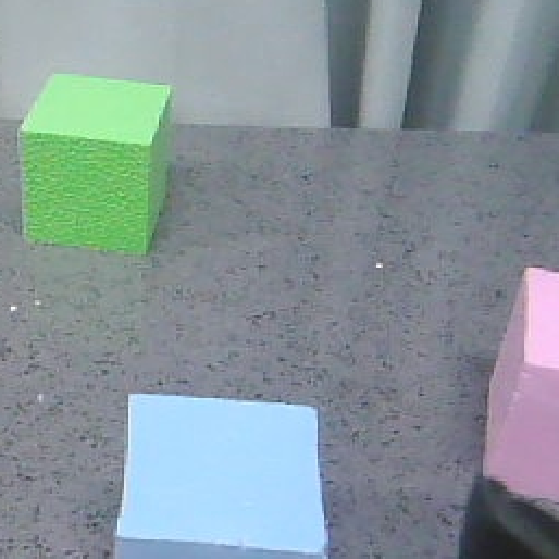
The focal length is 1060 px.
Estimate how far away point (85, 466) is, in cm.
39.7
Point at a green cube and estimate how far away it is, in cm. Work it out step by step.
Location: (96, 142)
Edge pixels: (83, 247), (102, 78)
Apparent size = √((102 - 83)² + (247 - 78)²) = 170 px
Physical size ≈ 8.2 cm
Distance = focal length × physical size / apparent size = 1060 × 8.2 / 170 = 51.1 cm
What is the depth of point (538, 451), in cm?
37.7
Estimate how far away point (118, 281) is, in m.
0.492
